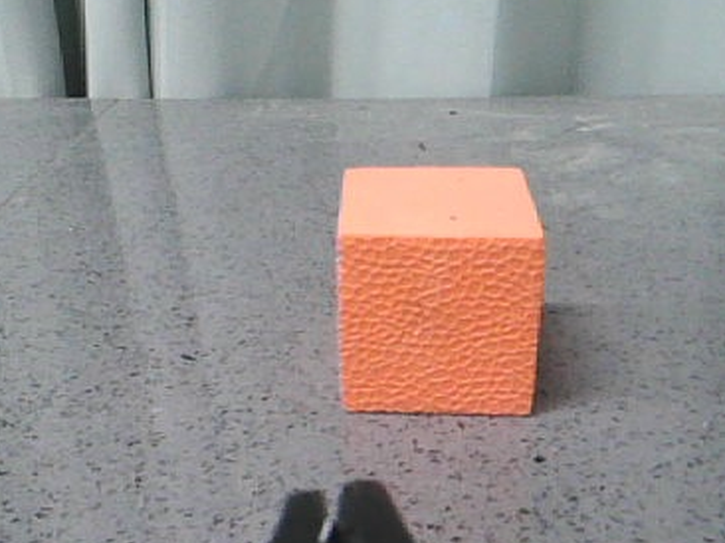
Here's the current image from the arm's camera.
Operator: what is distance of point (539, 8) to the camera
Robot: 0.652 meters.
Operator: what is distance of point (115, 359) to the camera
Robot: 0.336 meters.
Operator: what is distance of point (579, 230) to the camera
Robot: 0.440 meters.
Operator: what is distance of point (500, 8) to the camera
Robot: 0.640 meters.
Operator: what is distance of point (613, 165) to the camera
Robot: 0.524 meters.
Operator: what is distance of point (549, 218) to the camera
Robot: 0.455 meters.
